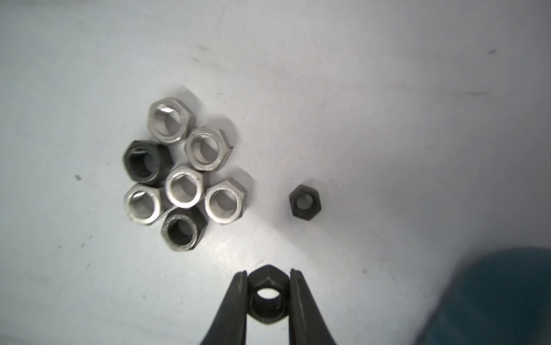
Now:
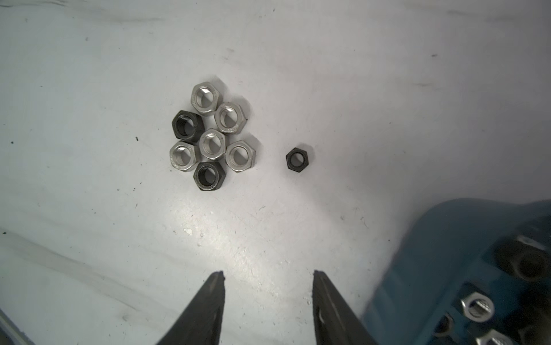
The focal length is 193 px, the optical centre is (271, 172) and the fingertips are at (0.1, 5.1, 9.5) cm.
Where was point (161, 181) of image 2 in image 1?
[118, 233]
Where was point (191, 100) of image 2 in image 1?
[149, 125]
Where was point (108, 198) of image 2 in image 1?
[48, 258]
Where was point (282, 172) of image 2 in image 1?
[284, 217]
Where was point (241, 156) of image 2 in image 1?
[227, 199]
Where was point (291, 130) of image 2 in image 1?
[294, 160]
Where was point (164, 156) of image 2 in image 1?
[119, 201]
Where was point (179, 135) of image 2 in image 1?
[135, 176]
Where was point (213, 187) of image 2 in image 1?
[190, 246]
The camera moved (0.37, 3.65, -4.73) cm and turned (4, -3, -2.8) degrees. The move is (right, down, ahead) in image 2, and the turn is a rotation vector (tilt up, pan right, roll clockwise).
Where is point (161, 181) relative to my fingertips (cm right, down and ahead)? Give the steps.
Match in image 1: (118, 233)
Lens distortion: small
With the camera's turn undone = (118, 233) rotated by (-4, 3, 2.8) degrees = (128, 238)
Disparity in y = 238 − 181 = 57 px
Pixels from centre = 238 − 172 = 66 px
Depth = (focal length × move down − pixels from centre × move ahead) ÷ disparity = (193 × 3.65 − 66 × (-4.73)) ÷ 57 = (704.45 − (-312.18)) ÷ 57 = 1016.63 ÷ 57 = 17.8 cm
Right of the camera = (x − centre x) × depth ÷ focal length = (161 − 271) × 17.8 ÷ 193 = -10.1 cm
Down from the camera = (y − centre y) × depth ÷ focal length = (181 − 172) × 17.8 ÷ 193 = 0.8 cm
From the fingertips = (right, down, depth) − fingertips = (-10.1, 0.8, 17.8) − (0.1, 5.1, 9.5) = (-10.2, -4.3, 8.3) cm
Between the fingers? no
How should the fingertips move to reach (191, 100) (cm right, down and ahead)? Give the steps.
Match in image 1: (149, 125)
Lens distortion: small, but non-square pixels can throw off triangulation
Estimated depth ≈ 16.6 cm
Right of the camera ≈ -6.8 cm
Down from the camera ≈ -5.8 cm
From the fingertips = (right, down, depth) − fingertips = (-6.8, -5.8, 16.6) − (0.1, 5.1, 9.5) = (-6.9, -10.9, 7.1) cm
Between the fingers? no
